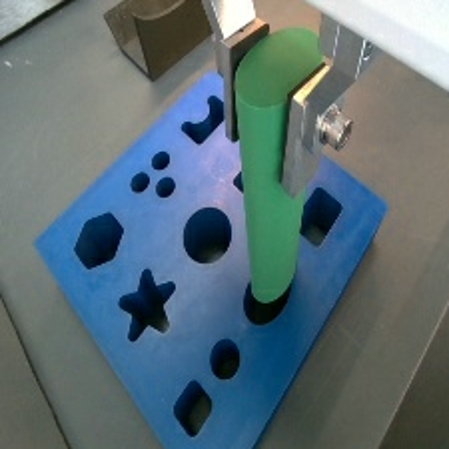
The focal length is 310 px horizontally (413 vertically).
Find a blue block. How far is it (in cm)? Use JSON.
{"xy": [208, 380], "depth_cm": 22.5}
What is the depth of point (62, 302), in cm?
30.7
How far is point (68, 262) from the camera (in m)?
0.268
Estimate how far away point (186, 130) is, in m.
0.341
